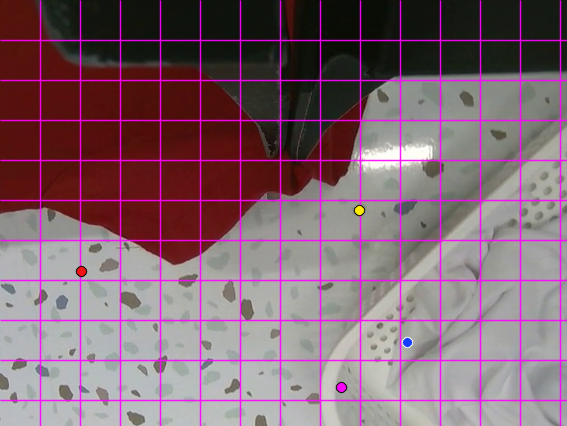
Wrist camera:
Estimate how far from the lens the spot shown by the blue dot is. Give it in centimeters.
33.0cm.

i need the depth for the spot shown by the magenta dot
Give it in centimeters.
28.8cm.

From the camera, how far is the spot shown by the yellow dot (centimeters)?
33.0cm.

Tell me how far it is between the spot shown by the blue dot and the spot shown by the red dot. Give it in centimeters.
30.4cm.

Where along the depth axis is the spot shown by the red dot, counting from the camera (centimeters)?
35.7cm.

